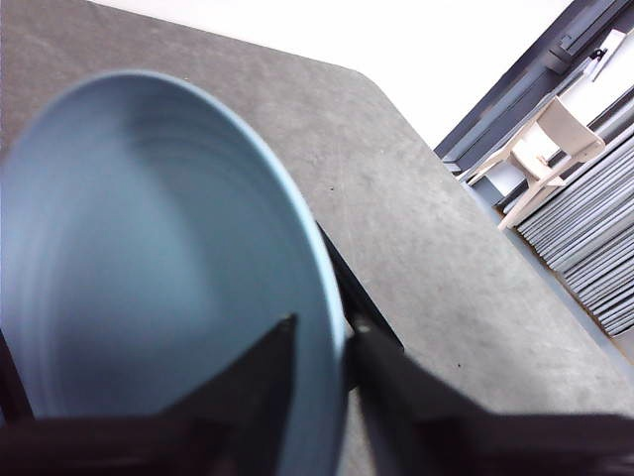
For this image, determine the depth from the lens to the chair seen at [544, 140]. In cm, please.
254.4 cm

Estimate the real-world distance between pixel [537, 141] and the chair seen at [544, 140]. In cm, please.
3.7 cm

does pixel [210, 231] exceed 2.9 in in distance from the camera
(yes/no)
yes

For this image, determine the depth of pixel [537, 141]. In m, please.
2.550 m

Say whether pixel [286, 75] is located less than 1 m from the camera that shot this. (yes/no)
yes

